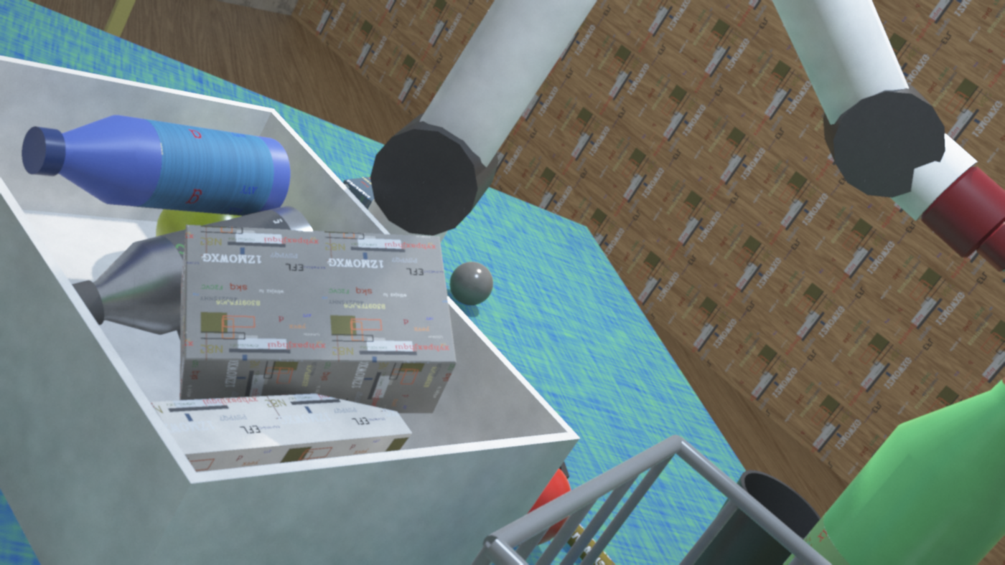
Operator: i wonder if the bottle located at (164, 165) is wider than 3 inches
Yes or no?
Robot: No
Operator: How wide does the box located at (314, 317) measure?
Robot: 3.9 inches
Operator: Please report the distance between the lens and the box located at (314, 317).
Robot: 26.3 inches
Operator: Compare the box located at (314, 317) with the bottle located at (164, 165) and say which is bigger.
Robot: The bottle
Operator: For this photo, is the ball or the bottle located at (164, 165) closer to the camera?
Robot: The bottle
